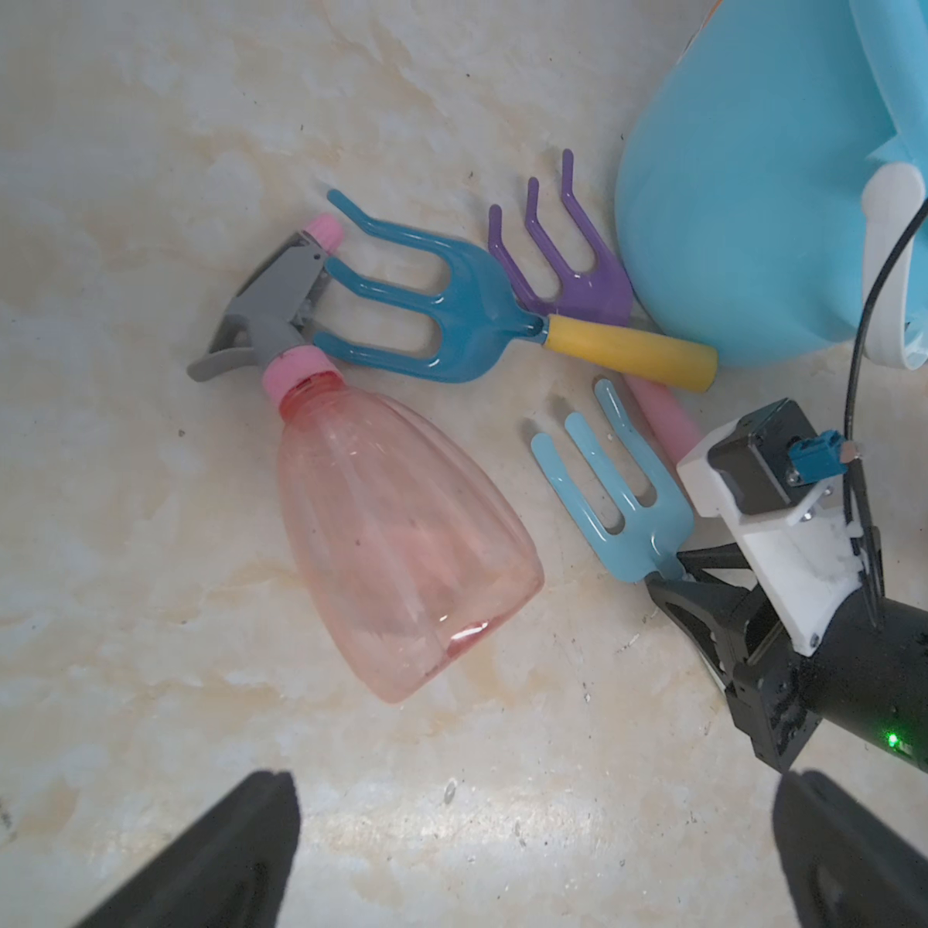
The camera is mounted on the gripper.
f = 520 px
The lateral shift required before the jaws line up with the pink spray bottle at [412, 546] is 3.7 centimeters left.
